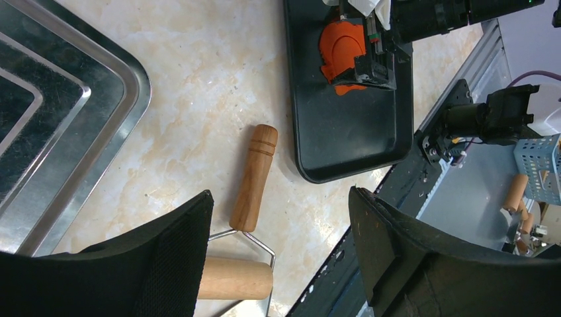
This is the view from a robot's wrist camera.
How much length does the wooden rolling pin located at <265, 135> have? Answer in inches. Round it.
5 inches.
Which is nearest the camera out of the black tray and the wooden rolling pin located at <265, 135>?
The wooden rolling pin.
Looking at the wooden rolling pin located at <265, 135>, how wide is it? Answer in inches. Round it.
1 inch.
